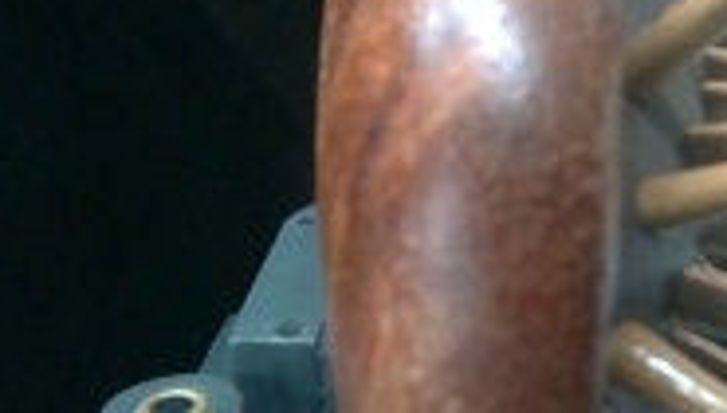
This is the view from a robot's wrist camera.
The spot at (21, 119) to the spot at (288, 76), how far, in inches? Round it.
Best guess: 17 inches.
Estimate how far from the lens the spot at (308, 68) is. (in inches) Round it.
About 59 inches.
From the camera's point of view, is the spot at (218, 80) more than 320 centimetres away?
No.
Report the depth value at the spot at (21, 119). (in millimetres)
About 1221 millimetres.
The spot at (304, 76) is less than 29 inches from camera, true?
No.
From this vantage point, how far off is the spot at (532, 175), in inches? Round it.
That's 2 inches.
